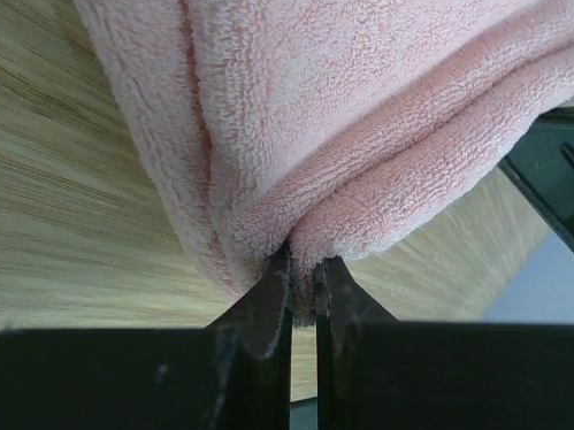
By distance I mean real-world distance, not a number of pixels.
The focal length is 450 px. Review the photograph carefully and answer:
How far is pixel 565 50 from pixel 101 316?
193mm

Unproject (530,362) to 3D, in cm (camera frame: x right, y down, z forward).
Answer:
(1.8, 1.1, 3.2)

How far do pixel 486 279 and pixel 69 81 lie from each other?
0.534 meters

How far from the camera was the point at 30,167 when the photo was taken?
3.81 inches

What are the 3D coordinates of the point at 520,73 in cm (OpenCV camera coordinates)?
(8.5, -5.2, 15.6)

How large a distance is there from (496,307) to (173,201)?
29.23 inches

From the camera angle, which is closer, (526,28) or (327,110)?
(327,110)

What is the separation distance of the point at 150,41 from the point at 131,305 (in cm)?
8.5

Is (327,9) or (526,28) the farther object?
(526,28)

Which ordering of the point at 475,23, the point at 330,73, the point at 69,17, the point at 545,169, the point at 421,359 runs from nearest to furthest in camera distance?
1. the point at 421,359
2. the point at 69,17
3. the point at 330,73
4. the point at 475,23
5. the point at 545,169

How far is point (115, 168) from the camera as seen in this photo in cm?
11.0

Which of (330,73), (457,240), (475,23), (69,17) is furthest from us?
(457,240)

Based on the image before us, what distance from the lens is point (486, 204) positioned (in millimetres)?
339

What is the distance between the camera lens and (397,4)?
0.381ft

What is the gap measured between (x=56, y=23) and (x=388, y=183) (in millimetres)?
91

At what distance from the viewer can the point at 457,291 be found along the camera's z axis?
17.94 inches

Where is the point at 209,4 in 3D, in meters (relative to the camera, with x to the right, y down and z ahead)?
(-0.014, -0.040, 0.084)

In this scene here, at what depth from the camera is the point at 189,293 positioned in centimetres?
15.9

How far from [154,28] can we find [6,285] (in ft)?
0.229

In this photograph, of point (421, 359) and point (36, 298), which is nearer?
point (421, 359)

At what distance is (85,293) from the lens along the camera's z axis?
127mm

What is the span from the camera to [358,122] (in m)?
0.132

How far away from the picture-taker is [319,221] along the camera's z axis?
0.127m
